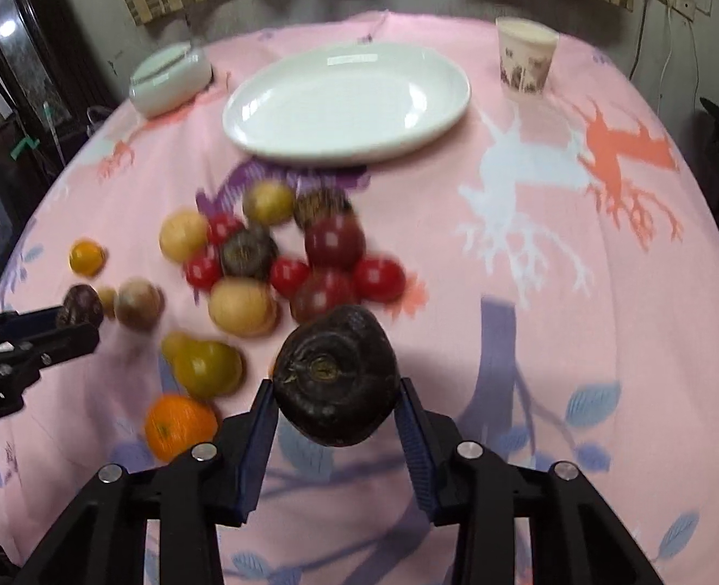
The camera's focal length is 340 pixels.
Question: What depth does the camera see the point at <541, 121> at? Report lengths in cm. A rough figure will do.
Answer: 27 cm

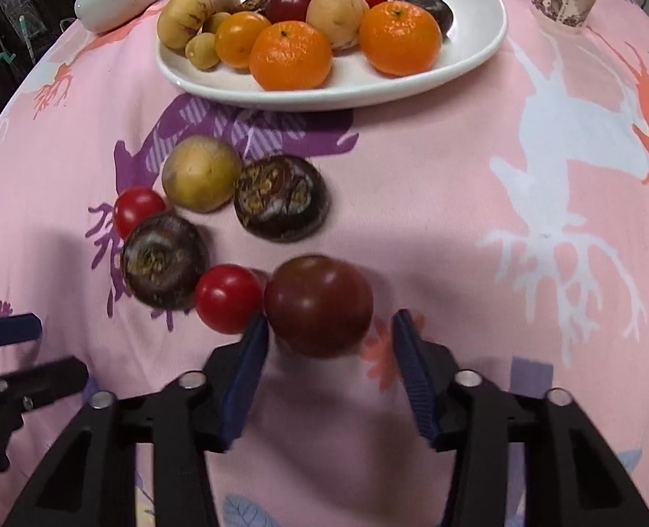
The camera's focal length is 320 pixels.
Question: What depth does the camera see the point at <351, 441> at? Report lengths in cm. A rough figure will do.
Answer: 12 cm

